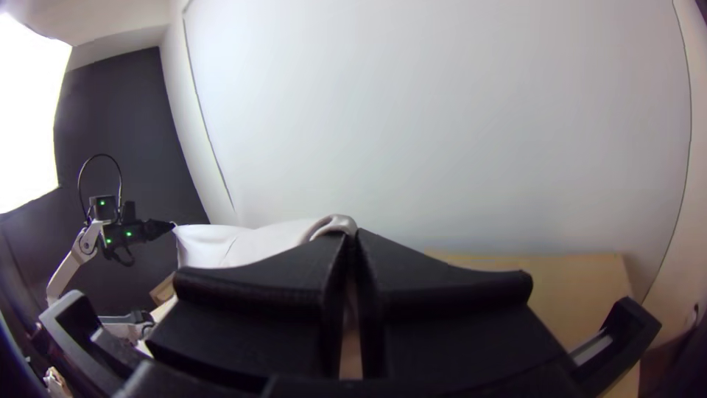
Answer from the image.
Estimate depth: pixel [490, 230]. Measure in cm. Pixel [490, 230] sits about 55.4 cm away.
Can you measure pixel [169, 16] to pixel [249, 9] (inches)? 41.0 in or so.
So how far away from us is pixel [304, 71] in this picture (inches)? The depth is 26.9 in.
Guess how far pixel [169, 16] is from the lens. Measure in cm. About 112.3 cm.
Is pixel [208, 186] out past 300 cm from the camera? Nope
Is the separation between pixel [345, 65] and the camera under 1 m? Yep
